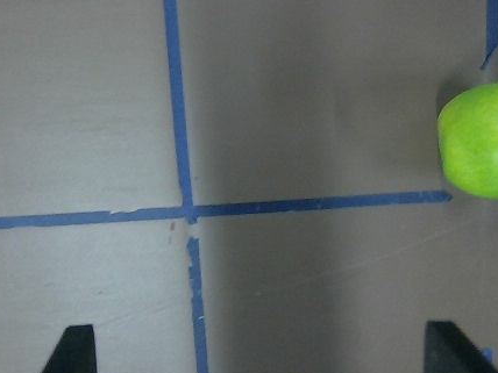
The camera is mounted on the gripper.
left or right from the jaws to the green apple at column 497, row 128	right
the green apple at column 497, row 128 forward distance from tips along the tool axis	20.5 cm
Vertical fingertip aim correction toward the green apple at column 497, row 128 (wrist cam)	up
